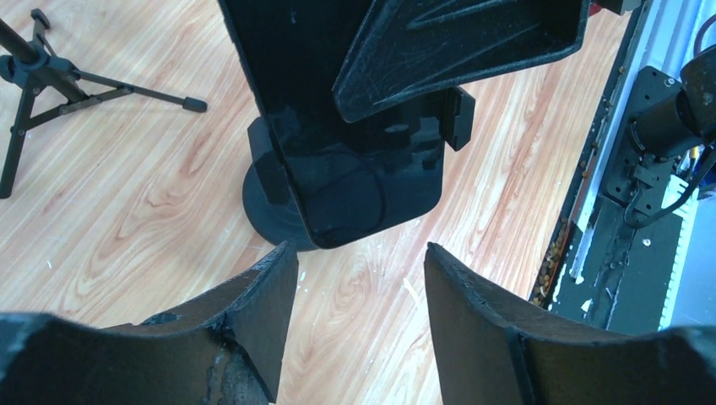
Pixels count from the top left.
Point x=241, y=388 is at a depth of 8.0 cm.
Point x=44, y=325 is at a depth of 3.4 cm.
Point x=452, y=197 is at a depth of 38.7 cm.
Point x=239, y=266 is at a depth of 33.8 cm.
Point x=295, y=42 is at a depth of 11.1 cm.
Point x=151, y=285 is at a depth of 32.3 cm.
